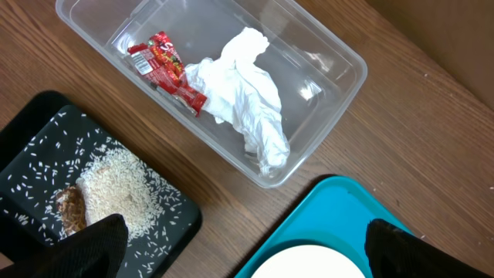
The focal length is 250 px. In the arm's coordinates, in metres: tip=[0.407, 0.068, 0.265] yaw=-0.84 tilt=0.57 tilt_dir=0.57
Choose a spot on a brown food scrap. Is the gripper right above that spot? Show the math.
Brown food scrap: pixel (71, 207)
Where the gripper would land: (228, 183)
Error right in the image ≈ -0.204 m
Error up in the image ≈ -0.030 m
Image right, in the arm's axes = (cos(yaw), sin(yaw)) = (cos(-0.84), sin(-0.84)) = (0.667, -0.745)
Image up, in the arm's axes = (-sin(yaw), cos(yaw)) = (0.745, 0.667)
Move = error right × image right + error up × image up = -0.204 × (0.667, -0.745) + (-0.030) × (0.745, 0.667) = (-0.158, 0.132) m
Goal = tip + move = (0.407, 0.068) + (-0.158, 0.132) = (0.249, 0.200) m
Length of the move = √((-0.158)² + 0.132²) = 0.206 m
Lined up (within 0.02 m)? 0.206 ≥ 0.02, so no
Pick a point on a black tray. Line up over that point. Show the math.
Black tray: pixel (36, 141)
Where the gripper would land: (228, 183)
Error right in the image ≈ -0.268 m
Error up in the image ≈ 0.056 m
Image right, in the arm's axes = (cos(yaw), sin(yaw)) = (cos(-0.84), sin(-0.84)) = (0.667, -0.745)
Image up, in the arm's axes = (-sin(yaw), cos(yaw)) = (0.745, 0.667)
Move = error right × image right + error up × image up = -0.268 × (0.667, -0.745) + 0.056 × (0.745, 0.667) = (-0.137, 0.237) m
Goal = tip + move = (0.407, 0.068) + (-0.137, 0.237) = (0.270, 0.305) m
Length of the move = √((-0.137)² + 0.237²) = 0.274 m
Lined up before the move (within 0.02 m)? 0.274 ≥ 0.02, so no
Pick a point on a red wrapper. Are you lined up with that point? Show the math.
Red wrapper: pixel (155, 56)
Where the gripper would land: (228, 183)
Error right in the image ≈ -0.105 m
Error up in the image ≈ 0.176 m
Image right, in the arm's axes = (cos(yaw), sin(yaw)) = (cos(-0.84), sin(-0.84)) = (0.667, -0.745)
Image up, in the arm's axes = (-sin(yaw), cos(yaw)) = (0.745, 0.667)
Move = error right × image right + error up × image up = -0.105 × (0.667, -0.745) + 0.176 × (0.745, 0.667) = (0.061, 0.196) m
Goal = tip + move = (0.407, 0.068) + (0.061, 0.196) = (0.468, 0.264) m
Length of the move = √(0.061² + 0.196²) = 0.205 m
Lined up (within 0.02 m)? 0.205 ≥ 0.02, so no
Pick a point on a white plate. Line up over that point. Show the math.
White plate: pixel (304, 261)
Where the gripper would land: (228, 183)
Error right in the image ≈ 0.110 m
Error up in the image ≈ -0.111 m
Image right, in the arm's axes = (cos(yaw), sin(yaw)) = (cos(-0.84), sin(-0.84)) = (0.667, -0.745)
Image up, in the arm's axes = (-sin(yaw), cos(yaw)) = (0.745, 0.667)
Move = error right × image right + error up × image up = 0.110 × (0.667, -0.745) + (-0.111) × (0.745, 0.667) = (-0.009, -0.156) m
Goal = tip + move = (0.407, 0.068) + (-0.009, -0.156) = (0.398, -0.088) m
Length of the move = √((-0.009)² + (-0.156)²) = 0.156 m
Lined up before the move (within 0.02 m)? 0.156 ≥ 0.02, so no
